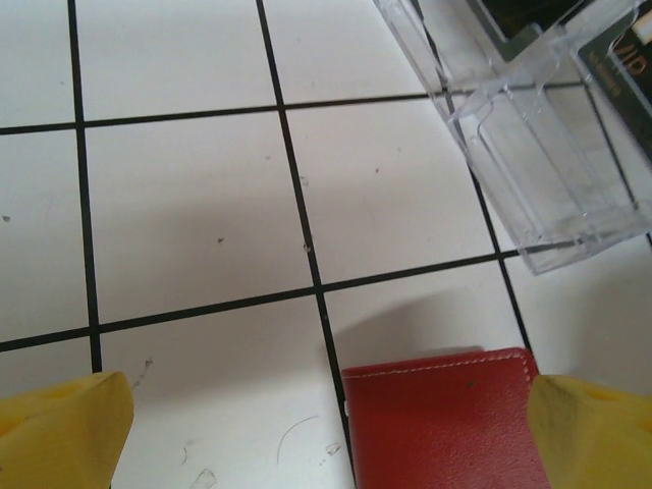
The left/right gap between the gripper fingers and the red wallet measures 44 mm to the right.
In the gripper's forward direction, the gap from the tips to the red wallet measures 42 mm.
